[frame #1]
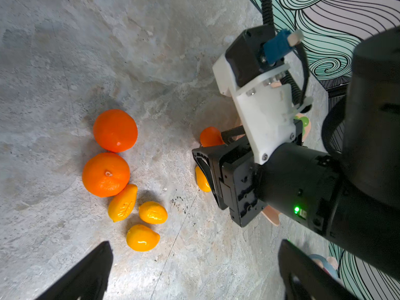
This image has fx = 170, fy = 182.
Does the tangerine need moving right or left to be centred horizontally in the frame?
right
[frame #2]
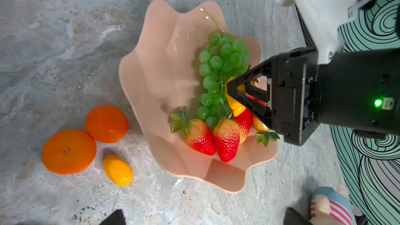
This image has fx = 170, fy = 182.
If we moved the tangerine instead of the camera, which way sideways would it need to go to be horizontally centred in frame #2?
right
